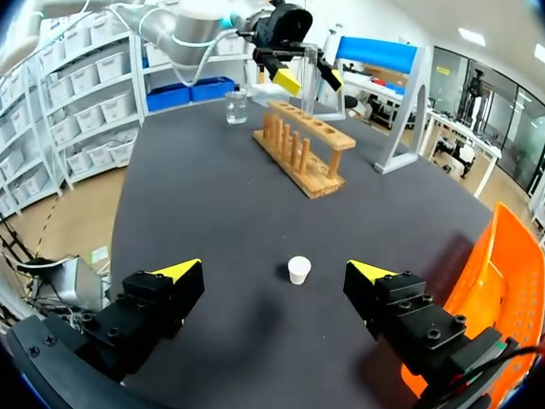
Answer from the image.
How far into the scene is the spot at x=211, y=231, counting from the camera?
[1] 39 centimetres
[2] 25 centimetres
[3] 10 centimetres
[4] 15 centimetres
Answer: 2
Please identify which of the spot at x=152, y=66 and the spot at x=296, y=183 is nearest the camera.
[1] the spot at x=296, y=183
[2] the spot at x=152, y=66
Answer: 1
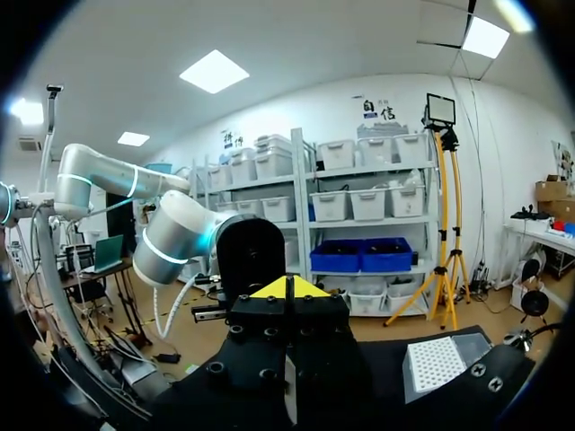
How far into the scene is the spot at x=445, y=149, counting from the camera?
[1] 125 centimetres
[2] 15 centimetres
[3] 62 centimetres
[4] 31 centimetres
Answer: 1
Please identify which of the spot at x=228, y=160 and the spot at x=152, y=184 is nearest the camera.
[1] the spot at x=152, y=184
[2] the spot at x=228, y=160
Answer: 1
